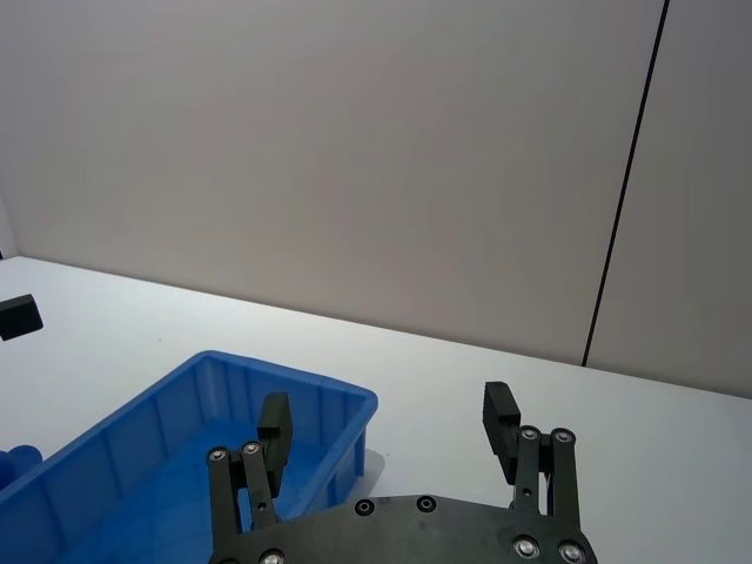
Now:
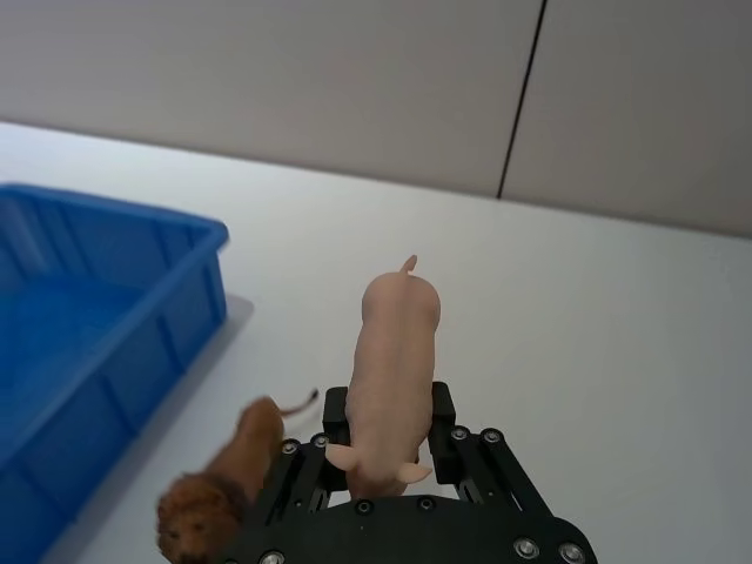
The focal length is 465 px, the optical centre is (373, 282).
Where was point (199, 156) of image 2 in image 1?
[320, 318]
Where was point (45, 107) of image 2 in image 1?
[202, 274]
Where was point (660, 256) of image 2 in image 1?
[749, 431]
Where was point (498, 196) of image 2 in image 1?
[583, 364]
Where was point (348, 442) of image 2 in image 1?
out of view
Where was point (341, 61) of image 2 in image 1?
[447, 252]
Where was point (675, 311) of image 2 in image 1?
out of view
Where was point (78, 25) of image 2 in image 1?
[243, 220]
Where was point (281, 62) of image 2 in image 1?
[398, 251]
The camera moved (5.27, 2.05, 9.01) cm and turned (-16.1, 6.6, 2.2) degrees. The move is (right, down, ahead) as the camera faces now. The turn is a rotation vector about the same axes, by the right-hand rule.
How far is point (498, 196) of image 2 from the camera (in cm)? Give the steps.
Same point in image 1: (583, 364)
Lens distortion: small
Without the rotation = (583, 364) rotated by (16.1, -6.6, -2.2) degrees = (520, 225)
Shift in y = 225 - 196 = 29 px
Pixels from centre = 225 - 282 = -57 px
Depth = (focal length × move down - pixels from centre × move ahead) / shift = (465 × 2.05 - (-57) × 9.01) / 29 = (953.25 - (-513.57)) / 29 = 1466.82 / 29 = 50.6 cm
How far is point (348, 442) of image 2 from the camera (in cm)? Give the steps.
Same point in image 1: out of view, so can't triangulate
Estimated depth ≈ 15.2 cm
